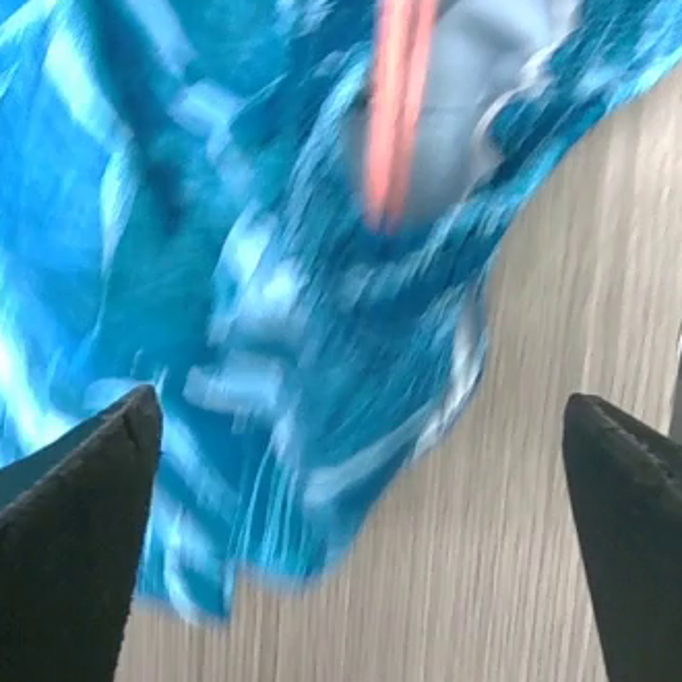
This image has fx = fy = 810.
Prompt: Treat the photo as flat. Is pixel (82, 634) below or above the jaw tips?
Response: Below.

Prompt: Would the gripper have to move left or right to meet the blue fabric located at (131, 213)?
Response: Left.

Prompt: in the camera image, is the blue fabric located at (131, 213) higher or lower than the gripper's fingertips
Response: Higher.

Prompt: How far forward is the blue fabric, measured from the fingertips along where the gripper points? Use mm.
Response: Approx. 98 mm.

